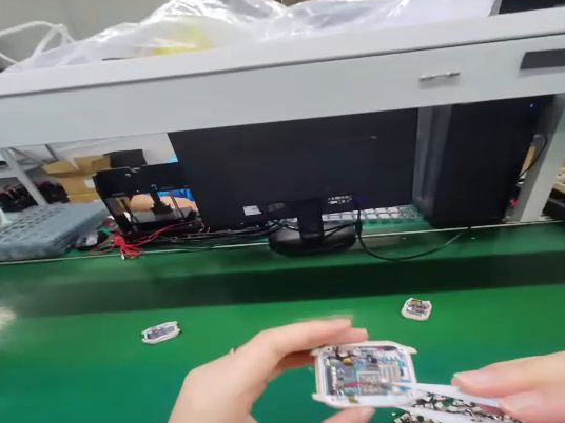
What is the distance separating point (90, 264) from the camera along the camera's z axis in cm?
84.5

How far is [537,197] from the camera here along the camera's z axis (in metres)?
0.665

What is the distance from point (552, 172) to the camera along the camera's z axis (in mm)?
630

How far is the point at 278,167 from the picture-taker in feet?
2.192

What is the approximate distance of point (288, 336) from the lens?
0.417ft

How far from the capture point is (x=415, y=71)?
0.738 ft

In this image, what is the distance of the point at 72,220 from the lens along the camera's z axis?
3.056 feet

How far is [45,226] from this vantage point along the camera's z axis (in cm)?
91.0
